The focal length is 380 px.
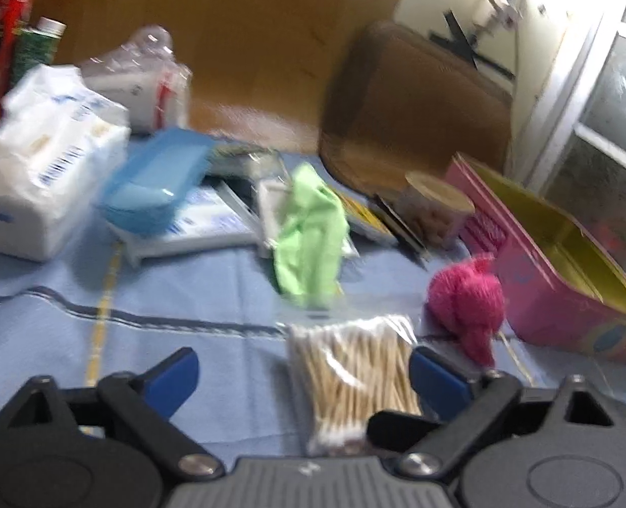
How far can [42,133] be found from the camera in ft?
0.62

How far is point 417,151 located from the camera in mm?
603

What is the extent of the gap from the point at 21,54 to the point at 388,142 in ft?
1.77

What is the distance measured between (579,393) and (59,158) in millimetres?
281

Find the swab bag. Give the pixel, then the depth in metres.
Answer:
[351,373], 0.181 metres

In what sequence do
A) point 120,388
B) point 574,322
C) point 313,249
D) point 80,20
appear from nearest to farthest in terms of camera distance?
point 120,388 < point 313,249 < point 574,322 < point 80,20

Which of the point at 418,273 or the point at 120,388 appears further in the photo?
the point at 418,273

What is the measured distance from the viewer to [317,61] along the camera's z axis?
0.52 metres

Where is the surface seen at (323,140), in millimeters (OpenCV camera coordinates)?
(16, -174, 561)

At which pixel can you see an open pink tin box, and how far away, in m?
[568,267], 0.561 m

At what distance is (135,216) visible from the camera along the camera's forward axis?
203 mm

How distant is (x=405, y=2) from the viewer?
0.49 meters

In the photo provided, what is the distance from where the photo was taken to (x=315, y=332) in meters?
0.19

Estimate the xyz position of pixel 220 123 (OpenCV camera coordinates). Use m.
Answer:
(-0.131, -0.187, 0.504)

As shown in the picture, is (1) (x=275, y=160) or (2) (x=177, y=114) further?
(2) (x=177, y=114)

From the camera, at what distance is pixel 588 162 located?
622mm

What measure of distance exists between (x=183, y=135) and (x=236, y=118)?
0.24 m

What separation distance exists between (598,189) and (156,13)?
2.762 ft

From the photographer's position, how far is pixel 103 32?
1.261ft
